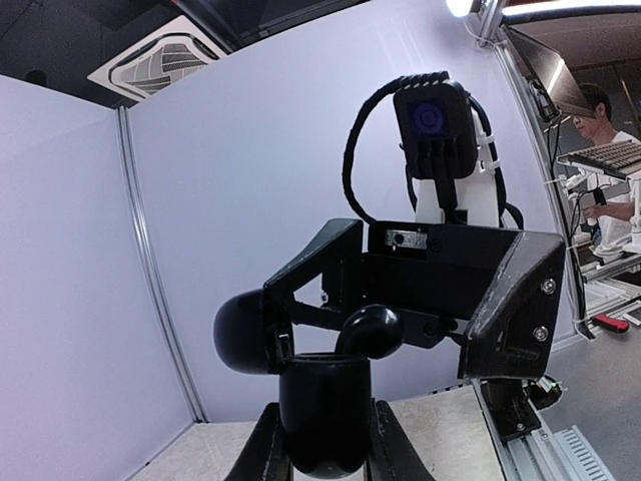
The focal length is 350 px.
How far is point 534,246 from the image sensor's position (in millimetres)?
124

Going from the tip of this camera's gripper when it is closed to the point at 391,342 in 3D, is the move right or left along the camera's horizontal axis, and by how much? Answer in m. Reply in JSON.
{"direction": "right", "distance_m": 0.018}

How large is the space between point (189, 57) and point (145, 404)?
8.212 feet

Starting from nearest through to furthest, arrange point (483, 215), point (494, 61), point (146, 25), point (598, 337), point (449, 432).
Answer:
point (483, 215) → point (449, 432) → point (598, 337) → point (494, 61) → point (146, 25)

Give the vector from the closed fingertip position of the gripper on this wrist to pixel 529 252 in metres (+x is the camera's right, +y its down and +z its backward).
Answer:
(0.079, -0.047, -0.027)

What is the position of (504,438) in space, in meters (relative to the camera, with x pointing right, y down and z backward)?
(0.278, 0.300, -0.433)

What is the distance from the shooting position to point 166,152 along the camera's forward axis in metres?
0.894

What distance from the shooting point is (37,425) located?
44.4 cm

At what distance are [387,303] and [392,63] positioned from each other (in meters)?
0.729

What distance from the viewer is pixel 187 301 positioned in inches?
35.36

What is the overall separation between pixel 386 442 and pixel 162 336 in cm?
96.2

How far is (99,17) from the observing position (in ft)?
6.056

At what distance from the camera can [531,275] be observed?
11.1 centimetres

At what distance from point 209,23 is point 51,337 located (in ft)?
7.717

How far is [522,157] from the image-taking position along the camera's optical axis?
2.274 feet

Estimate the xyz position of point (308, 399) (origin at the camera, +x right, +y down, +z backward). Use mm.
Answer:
(-3, 31, -66)

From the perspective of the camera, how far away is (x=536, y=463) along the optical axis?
35.0cm

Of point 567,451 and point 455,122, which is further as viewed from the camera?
point 567,451

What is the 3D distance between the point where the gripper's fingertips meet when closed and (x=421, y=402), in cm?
67.0

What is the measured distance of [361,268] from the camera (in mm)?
197

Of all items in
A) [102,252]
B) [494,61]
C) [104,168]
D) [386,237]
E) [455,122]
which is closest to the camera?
[455,122]

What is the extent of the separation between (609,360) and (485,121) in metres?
0.635

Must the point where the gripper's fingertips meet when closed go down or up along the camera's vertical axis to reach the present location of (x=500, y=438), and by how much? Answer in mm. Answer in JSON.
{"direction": "down", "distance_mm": 252}

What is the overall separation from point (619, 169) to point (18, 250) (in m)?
1.164

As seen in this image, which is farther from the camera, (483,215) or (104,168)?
(104,168)

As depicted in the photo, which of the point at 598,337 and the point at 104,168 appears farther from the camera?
the point at 104,168

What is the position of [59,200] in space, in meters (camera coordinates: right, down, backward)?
(-0.603, -0.093, -0.656)
